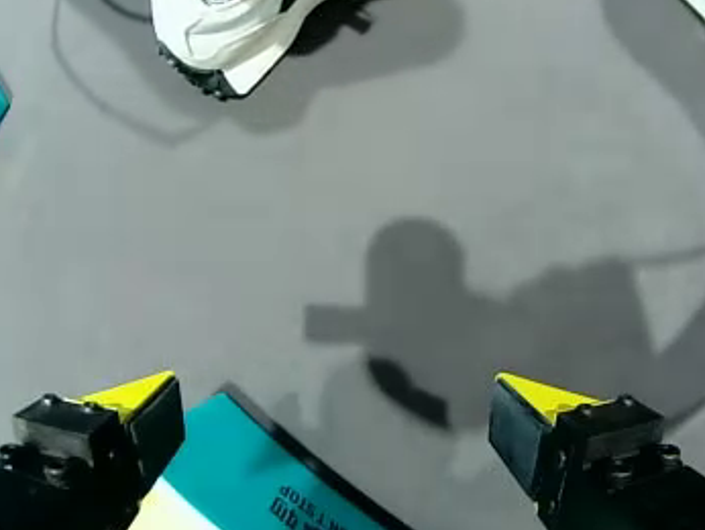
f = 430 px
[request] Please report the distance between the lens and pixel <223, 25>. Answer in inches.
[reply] 10.3 inches.
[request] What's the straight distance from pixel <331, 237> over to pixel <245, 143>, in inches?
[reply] 4.1 inches.
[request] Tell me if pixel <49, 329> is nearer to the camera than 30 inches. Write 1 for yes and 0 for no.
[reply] 1
